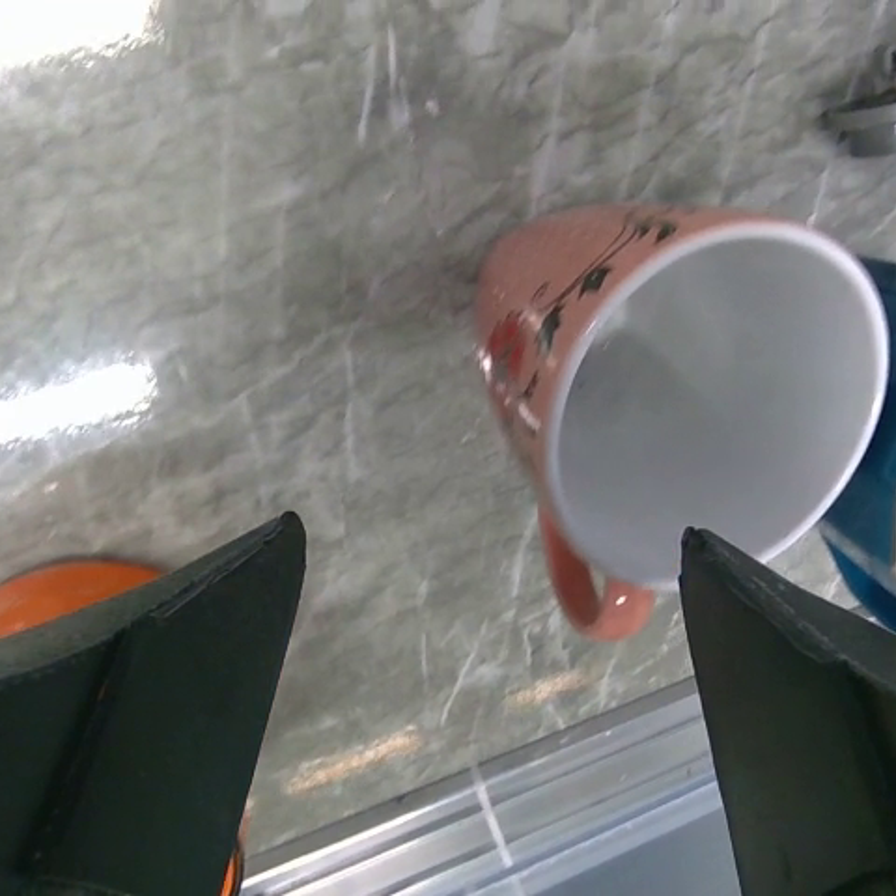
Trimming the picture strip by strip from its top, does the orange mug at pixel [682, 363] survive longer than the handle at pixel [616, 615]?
No

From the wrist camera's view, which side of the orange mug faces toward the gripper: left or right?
Left

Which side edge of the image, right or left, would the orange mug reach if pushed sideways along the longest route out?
Left

